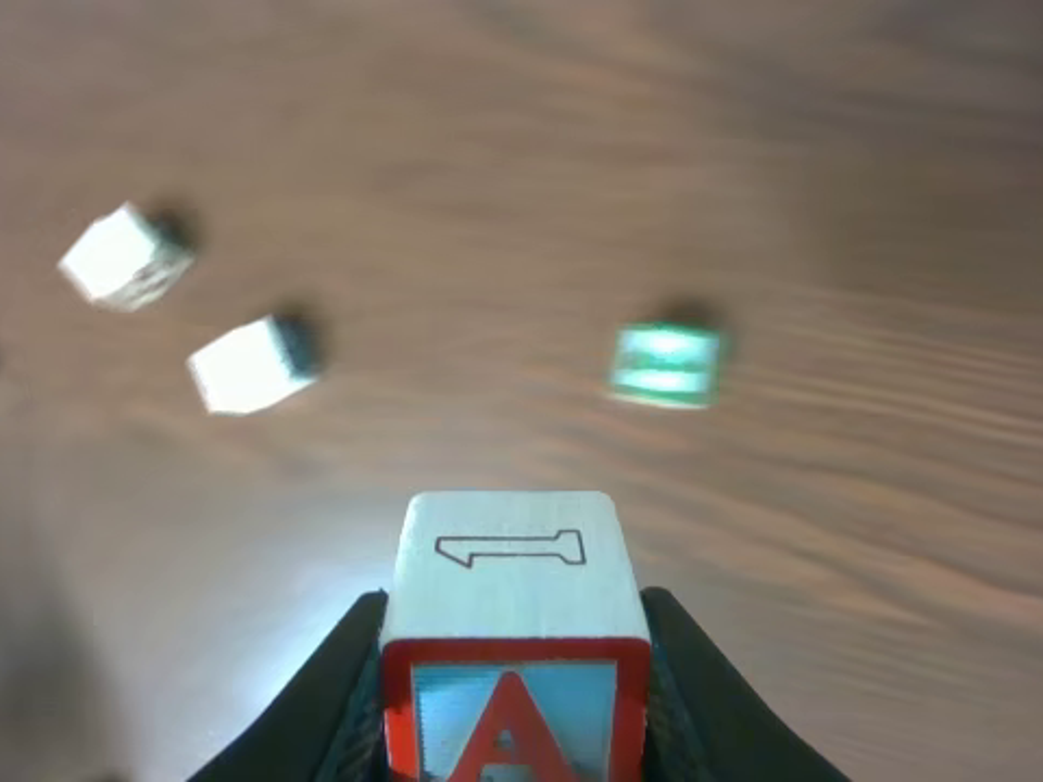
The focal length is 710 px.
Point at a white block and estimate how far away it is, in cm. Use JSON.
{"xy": [246, 372], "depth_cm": 30.8}
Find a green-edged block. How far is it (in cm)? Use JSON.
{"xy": [668, 355], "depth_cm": 27.3}
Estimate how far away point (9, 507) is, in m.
0.364
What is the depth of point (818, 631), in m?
0.284
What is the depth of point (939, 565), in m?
0.276
